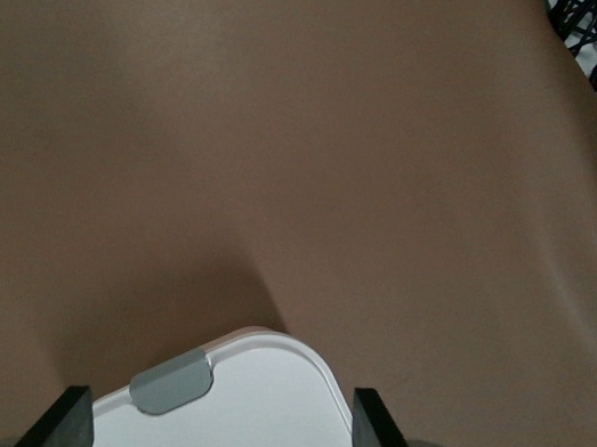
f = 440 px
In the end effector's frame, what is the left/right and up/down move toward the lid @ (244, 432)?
It's 0.6 centimeters to the right and 10.5 centimeters down.
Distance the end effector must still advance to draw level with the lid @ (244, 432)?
About 18.1 centimeters along the axis.
